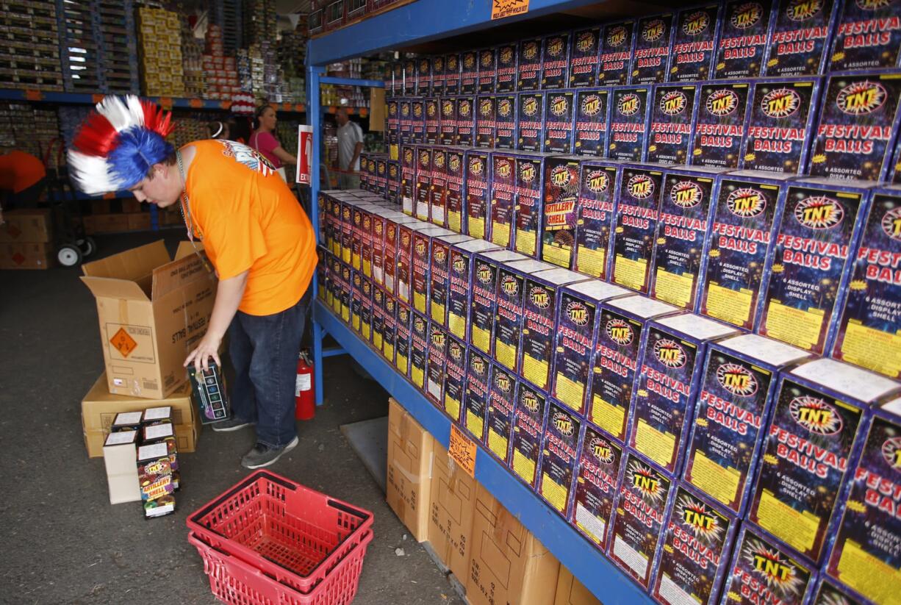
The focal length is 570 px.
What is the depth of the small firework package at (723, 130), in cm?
124.5
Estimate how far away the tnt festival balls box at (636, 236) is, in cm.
133.9
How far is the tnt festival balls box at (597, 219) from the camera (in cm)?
145.1
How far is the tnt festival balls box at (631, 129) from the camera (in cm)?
146.2
